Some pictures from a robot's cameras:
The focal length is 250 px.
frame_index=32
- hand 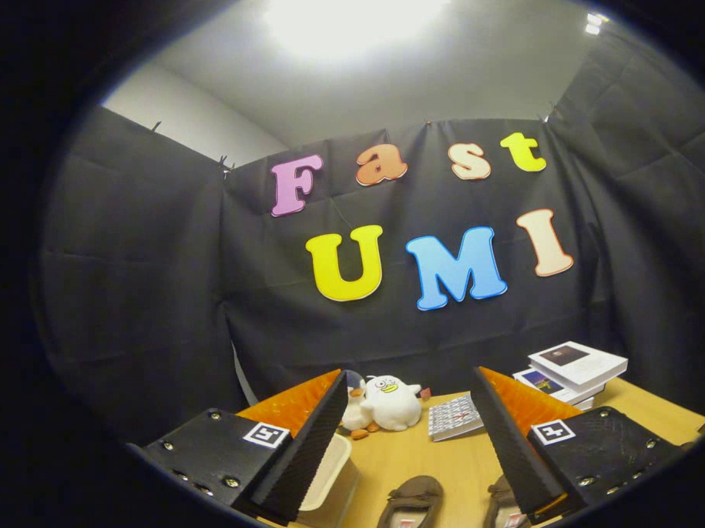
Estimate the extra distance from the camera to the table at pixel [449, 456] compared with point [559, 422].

roughly 12.5 inches

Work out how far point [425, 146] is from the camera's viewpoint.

roughly 42.0 inches

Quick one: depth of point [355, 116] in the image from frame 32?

roughly 88.9 inches

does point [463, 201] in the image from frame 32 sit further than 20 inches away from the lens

yes

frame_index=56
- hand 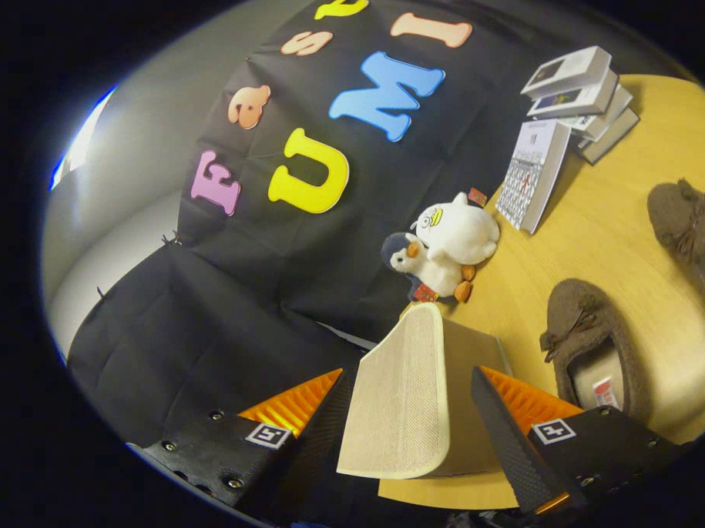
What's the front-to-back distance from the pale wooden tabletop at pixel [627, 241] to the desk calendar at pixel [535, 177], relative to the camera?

roughly 6.6 inches

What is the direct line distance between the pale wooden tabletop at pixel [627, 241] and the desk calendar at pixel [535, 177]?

roughly 8.8 inches

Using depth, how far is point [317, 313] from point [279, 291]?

roughly 8.7 inches

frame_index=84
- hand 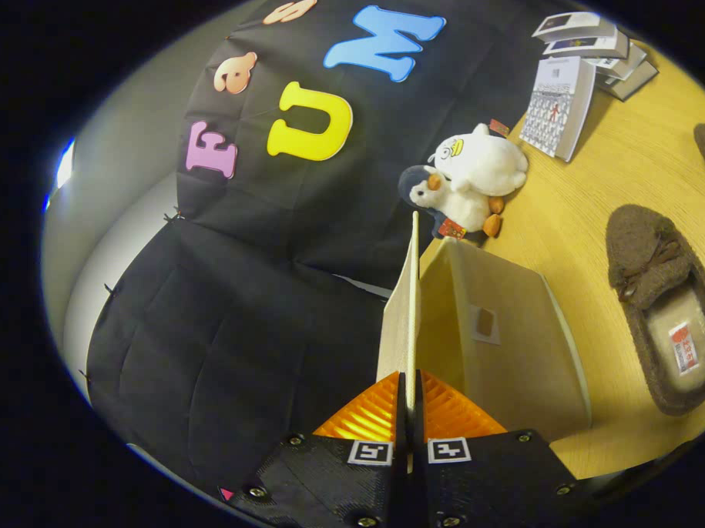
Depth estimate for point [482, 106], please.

roughly 21.2 inches

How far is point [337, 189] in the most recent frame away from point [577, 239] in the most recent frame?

roughly 31.6 inches

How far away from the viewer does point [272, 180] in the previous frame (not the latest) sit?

roughly 37.4 inches

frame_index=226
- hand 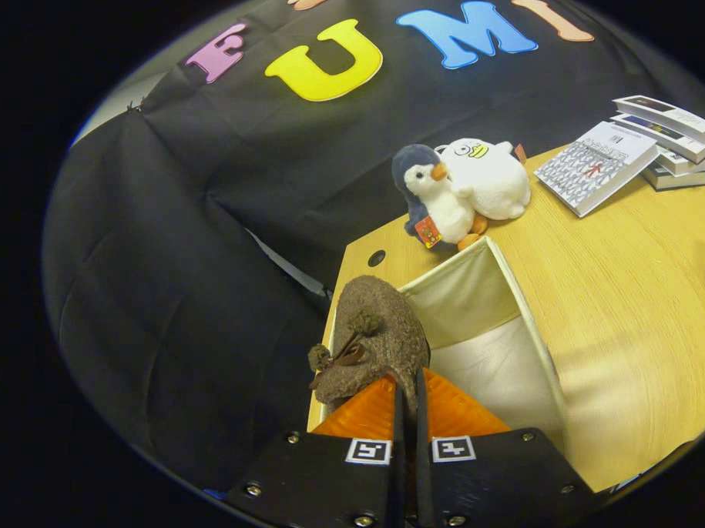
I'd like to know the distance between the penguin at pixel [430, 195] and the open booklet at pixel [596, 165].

roughly 12.8 inches

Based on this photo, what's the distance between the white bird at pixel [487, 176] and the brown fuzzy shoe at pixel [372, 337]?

roughly 14.7 inches

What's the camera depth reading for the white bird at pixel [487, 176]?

roughly 14.1 inches

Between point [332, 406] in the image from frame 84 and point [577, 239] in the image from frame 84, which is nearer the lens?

point [577, 239] in the image from frame 84

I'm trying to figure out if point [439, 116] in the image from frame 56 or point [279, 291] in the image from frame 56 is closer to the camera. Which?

point [439, 116] in the image from frame 56

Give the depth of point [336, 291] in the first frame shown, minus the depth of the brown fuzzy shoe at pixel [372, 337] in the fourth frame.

34.9 inches

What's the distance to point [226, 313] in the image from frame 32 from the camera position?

roughly 44.4 inches

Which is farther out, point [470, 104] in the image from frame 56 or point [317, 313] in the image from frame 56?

point [317, 313] in the image from frame 56

